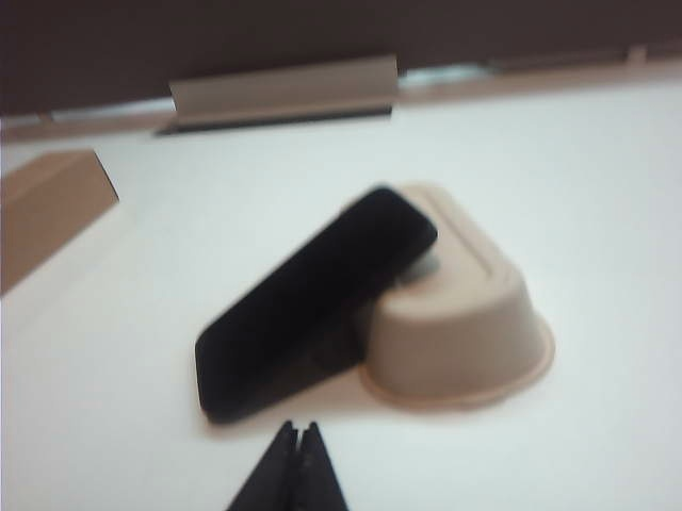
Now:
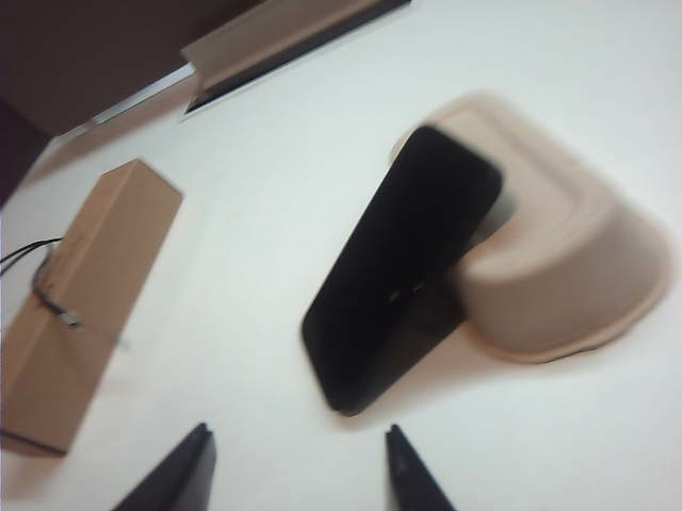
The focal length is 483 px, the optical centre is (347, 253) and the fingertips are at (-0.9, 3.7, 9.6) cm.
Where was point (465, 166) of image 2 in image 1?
[407, 221]
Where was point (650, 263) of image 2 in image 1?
[534, 347]
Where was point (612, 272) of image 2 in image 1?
[503, 343]
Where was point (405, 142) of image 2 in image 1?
[363, 197]
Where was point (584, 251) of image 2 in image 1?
[487, 315]
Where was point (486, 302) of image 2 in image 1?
[389, 343]
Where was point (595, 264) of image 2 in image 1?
[492, 330]
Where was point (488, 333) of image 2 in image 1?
[380, 375]
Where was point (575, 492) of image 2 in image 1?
out of view
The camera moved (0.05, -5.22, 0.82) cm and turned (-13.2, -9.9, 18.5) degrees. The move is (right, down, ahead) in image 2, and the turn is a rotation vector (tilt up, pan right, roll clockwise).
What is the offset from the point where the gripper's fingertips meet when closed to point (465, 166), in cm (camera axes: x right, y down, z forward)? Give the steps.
Match in image 1: (407, 221)
Lens distortion: small
With the camera's turn undone = (407, 221) rotated by (13.2, 9.9, -18.5) degrees = (465, 70)
Parallax in y = 70 − 166 = -96 px
Pixels from centre = 70 − 253 = -183 px
Depth = (focal length × move down − pixels from centre × move ahead) / parallax = (483 × (-5.22) − (-183) × 0.82) / (-96) = (-2521.26 − (-150.06)) / (-96) = -2371.2 / (-96) = 24.7 cm
Right of the camera = (x − centre x) × depth / focal length = (465 − 347) × 24.7 / 483 = 6.0 cm
Down from the camera = (y − centre y) × depth / focal length = (166 − 253) × 24.7 / 483 = -4.4 cm
From the fingertips = (right, down, depth) − fingertips = (6.0, -4.4, 24.7) − (-0.9, 3.7, 9.6) = (6.9, -8.1, 15.1) cm
Between the fingers? no
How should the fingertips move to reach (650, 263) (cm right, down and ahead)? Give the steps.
Match in image 1: (534, 347)
Lens distortion: small
With the camera's turn undone = (534, 347) rotated by (13.2, 9.9, -18.5) degrees = (640, 156)
Parallax in y = 156 − 263 = -107 px
Pixels from centre = 156 − 253 = -97 px
Depth = (focal length × move down − pixels from centre × move ahead) / parallax = (483 × (-5.22) − (-97) × 0.82) / (-107) = (-2521.26 − (-79.54)) / (-107) = -2441.72 / (-107) = 22.8 cm
Right of the camera = (x − centre x) × depth / focal length = (650 − 347) × 22.8 / 483 = 14.3 cm
Down from the camera = (y − centre y) × depth / focal length = (263 − 253) × 22.8 / 483 = 0.5 cm
From the fingertips = (right, down, depth) − fingertips = (14.3, 0.5, 22.8) − (-0.9, 3.7, 9.6) = (15.2, -3.2, 13.2) cm
Between the fingers? no
